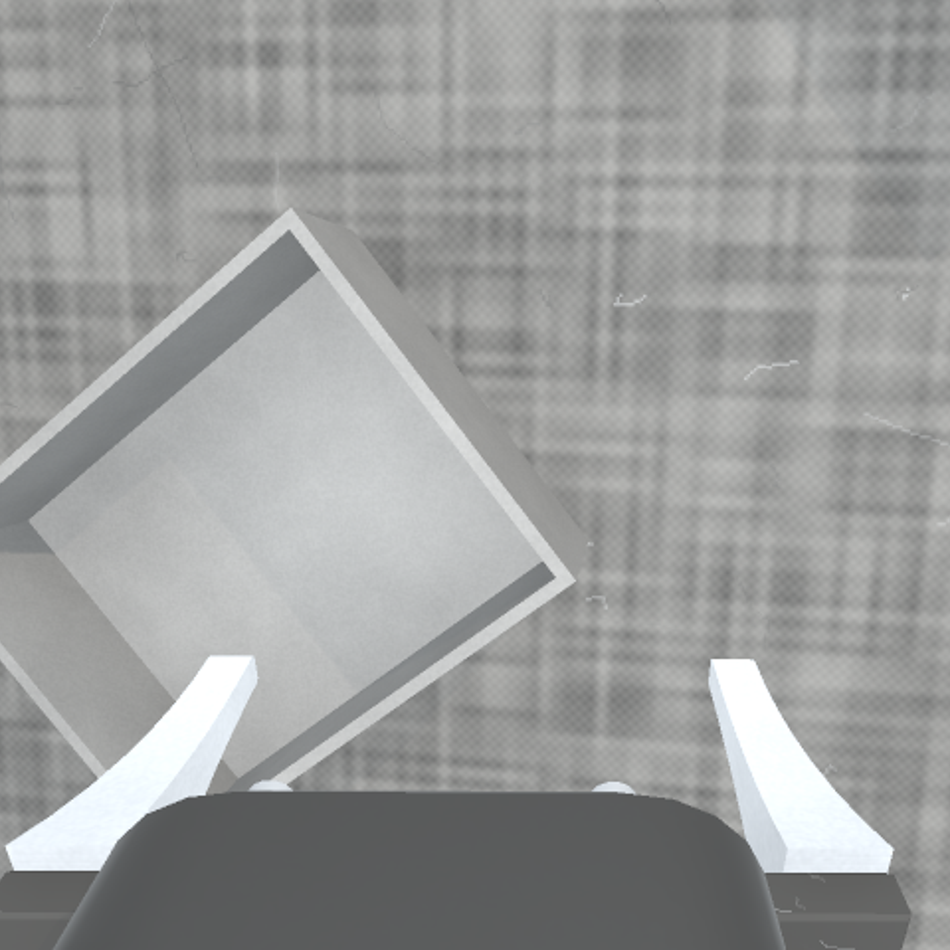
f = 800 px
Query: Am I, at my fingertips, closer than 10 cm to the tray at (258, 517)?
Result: Yes
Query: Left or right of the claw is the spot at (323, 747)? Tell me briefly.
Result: For the spot at (323, 747), it's left.
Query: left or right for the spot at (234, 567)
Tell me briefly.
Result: Left, that's it.
